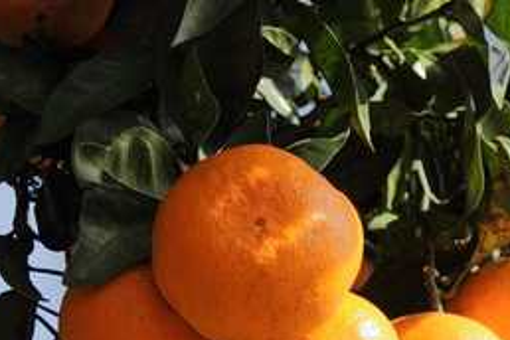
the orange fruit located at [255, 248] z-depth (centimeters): 80.8
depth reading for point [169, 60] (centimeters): 83.9
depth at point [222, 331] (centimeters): 82.1
